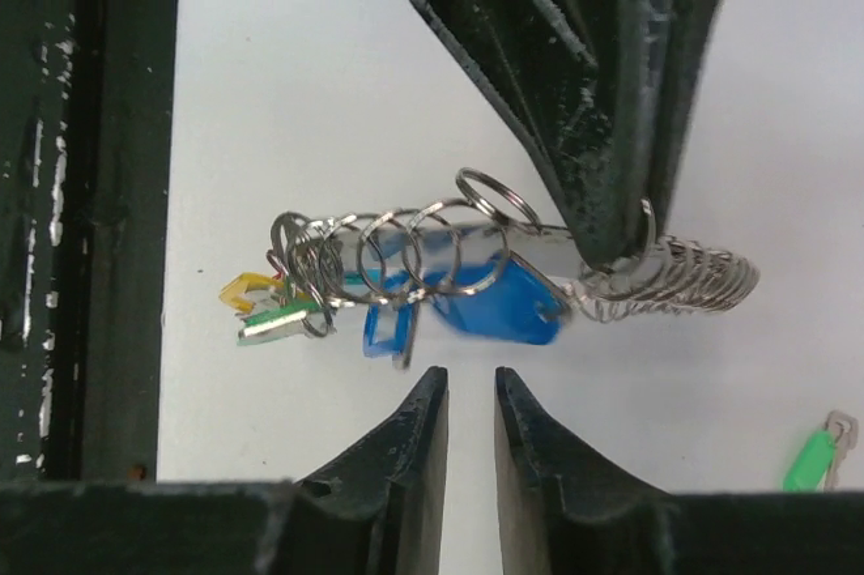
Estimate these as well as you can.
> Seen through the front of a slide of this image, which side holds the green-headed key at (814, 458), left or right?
right
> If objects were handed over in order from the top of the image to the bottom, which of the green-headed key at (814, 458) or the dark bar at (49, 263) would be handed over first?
the dark bar
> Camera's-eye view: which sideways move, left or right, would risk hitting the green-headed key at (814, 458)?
right
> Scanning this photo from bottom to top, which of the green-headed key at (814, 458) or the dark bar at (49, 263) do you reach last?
the dark bar
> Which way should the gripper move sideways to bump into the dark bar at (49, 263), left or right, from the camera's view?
left
